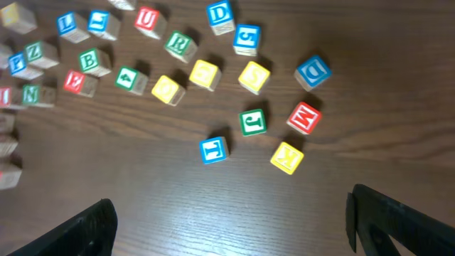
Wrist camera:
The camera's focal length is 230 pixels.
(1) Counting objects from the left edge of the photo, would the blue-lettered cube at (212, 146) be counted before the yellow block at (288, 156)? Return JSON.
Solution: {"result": "yes"}
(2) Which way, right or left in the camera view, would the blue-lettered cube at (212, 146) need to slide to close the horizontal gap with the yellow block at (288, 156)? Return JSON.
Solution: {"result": "right"}
